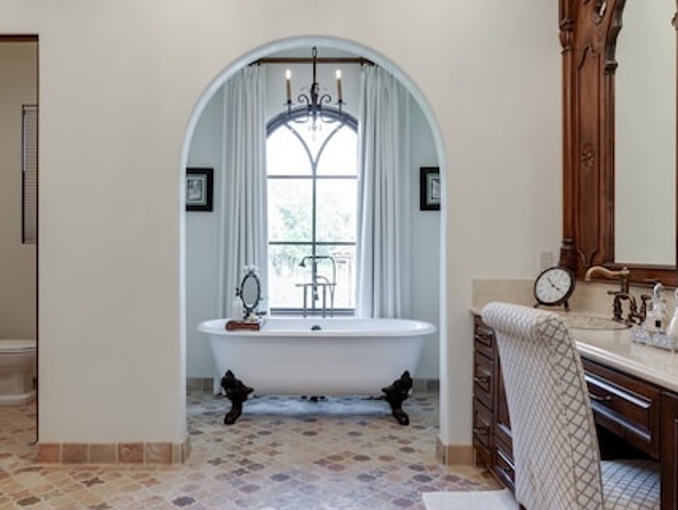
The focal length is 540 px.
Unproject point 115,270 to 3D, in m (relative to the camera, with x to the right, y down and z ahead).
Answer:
(-1.29, 0.09, 3.06)

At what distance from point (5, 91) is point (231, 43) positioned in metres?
2.79

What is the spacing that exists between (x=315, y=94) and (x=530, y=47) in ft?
5.37

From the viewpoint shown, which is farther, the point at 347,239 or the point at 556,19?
the point at 347,239

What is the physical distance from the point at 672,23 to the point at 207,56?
7.48ft

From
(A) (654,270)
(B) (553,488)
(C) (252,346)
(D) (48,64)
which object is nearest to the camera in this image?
(B) (553,488)

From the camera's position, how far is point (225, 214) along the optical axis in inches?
185

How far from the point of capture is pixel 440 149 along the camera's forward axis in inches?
128

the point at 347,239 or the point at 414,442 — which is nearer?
the point at 414,442

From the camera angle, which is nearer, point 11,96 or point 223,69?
point 223,69

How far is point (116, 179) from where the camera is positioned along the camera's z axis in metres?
3.07

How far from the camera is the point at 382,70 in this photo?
475 cm

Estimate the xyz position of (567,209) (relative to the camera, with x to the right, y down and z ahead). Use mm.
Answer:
(1308, -260, 3199)

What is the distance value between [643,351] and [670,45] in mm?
1345

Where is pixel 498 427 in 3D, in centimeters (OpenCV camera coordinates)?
(80, 87, 276)

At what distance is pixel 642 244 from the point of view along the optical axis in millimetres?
2590

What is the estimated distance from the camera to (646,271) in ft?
8.28

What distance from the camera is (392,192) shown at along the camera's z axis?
4.72 m

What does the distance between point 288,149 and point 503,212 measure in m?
2.41

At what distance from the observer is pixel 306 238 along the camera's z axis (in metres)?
5.04

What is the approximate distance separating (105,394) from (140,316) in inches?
19.4

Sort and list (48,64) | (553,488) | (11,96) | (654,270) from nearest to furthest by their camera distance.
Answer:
(553,488), (654,270), (48,64), (11,96)

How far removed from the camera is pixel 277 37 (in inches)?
123
